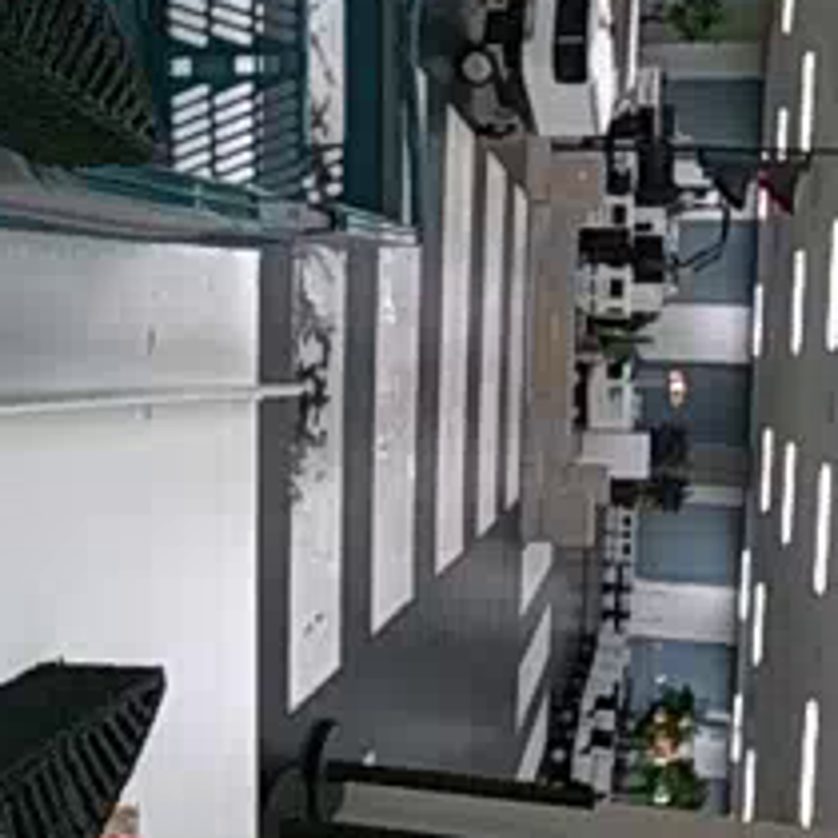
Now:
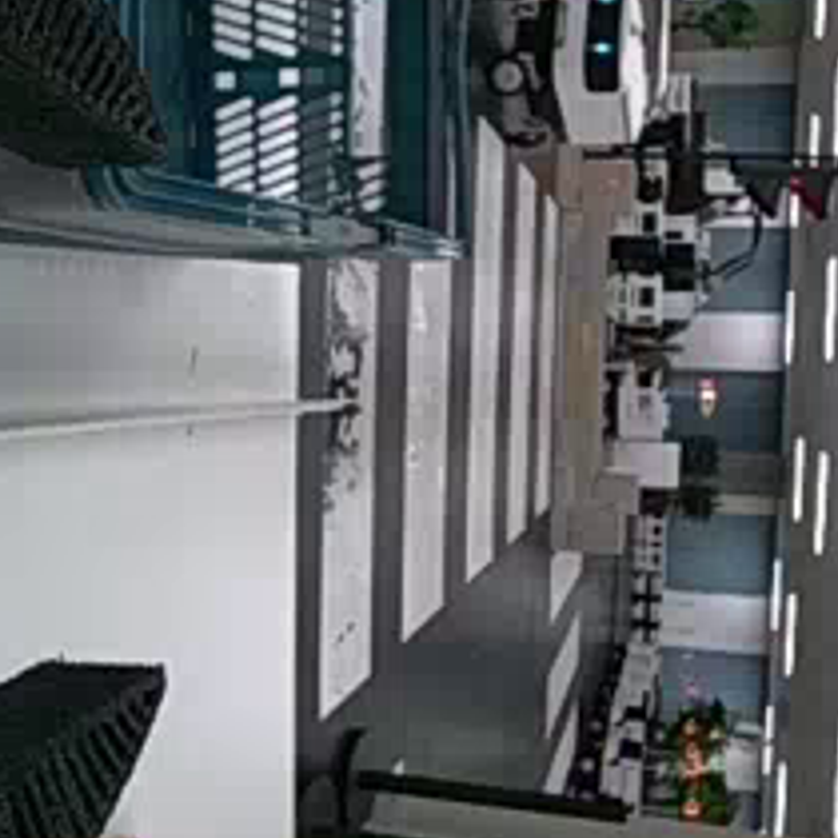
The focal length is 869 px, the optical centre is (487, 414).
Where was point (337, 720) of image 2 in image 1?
[306, 711]
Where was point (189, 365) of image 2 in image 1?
[150, 348]
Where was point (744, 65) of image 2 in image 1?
[713, 60]
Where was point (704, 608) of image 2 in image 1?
[673, 598]
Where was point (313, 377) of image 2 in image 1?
[276, 362]
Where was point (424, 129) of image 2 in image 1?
[379, 115]
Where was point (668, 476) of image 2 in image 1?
[638, 467]
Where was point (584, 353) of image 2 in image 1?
[554, 344]
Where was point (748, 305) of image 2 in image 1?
[716, 297]
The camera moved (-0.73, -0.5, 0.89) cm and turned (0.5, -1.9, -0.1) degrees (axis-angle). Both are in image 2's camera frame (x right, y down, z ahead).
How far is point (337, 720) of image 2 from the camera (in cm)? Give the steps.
Match in image 1: (306, 711)
Lens distortion: small
Corrected for the turn = (306, 711) rotated by (-0.5, 1.9, 0.1) degrees = (335, 717)
Parallax in y = 717 − 720 = -3 px, too small to triangulate
Depth by eye ≈ 268.5 cm
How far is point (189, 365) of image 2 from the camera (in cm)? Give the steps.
Match in image 1: (150, 348)
Lens distortion: small
Corrected for the turn = (150, 348) rotated by (-0.5, 1.9, 0.1) degrees = (183, 356)
Parallax in y = 356 − 365 = -9 px, too small to triangulate
Depth by eye ≈ 52.2 cm
